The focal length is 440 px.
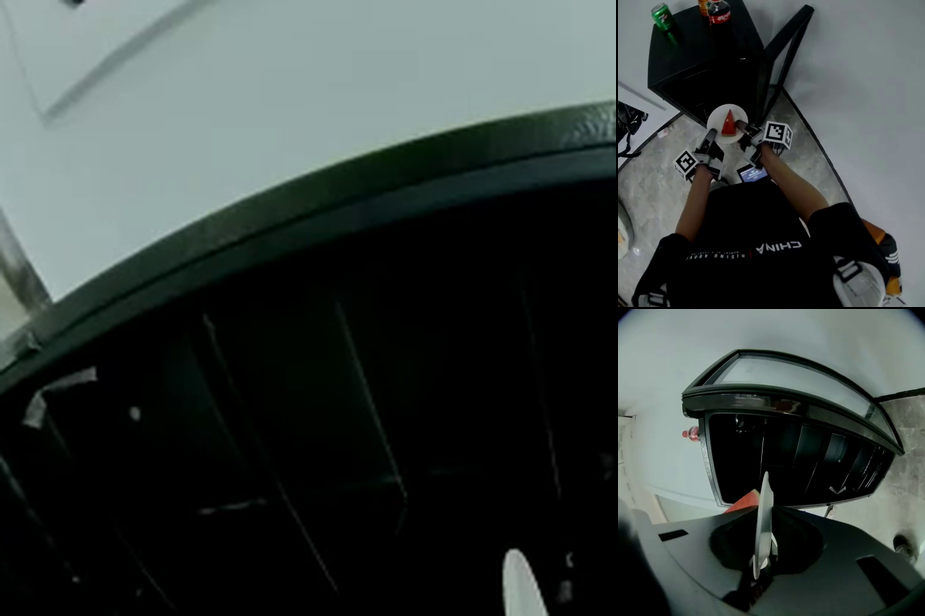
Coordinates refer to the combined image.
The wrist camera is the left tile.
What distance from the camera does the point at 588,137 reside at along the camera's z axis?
17.5cm

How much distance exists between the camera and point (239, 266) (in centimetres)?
26.1

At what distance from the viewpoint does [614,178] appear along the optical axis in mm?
174

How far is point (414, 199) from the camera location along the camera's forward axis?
21.4 centimetres

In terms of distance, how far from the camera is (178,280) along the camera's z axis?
28.0 centimetres

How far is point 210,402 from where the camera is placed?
67.6 centimetres

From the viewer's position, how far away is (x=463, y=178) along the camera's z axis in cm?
20.3
